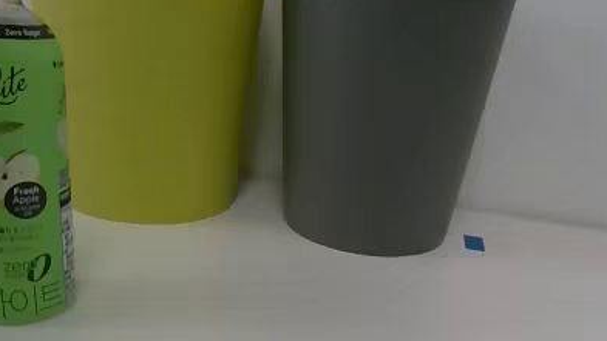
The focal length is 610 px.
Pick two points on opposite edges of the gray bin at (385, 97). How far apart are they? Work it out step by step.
True size: about 16.7 cm
Edge pixels: (284, 96), (478, 124)
Size in the image = sqrt((478 - 284)^2 + (124 - 96)^2) = 196 px
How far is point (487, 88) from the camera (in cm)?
51.3
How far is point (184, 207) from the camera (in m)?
0.53
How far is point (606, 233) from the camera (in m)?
0.68
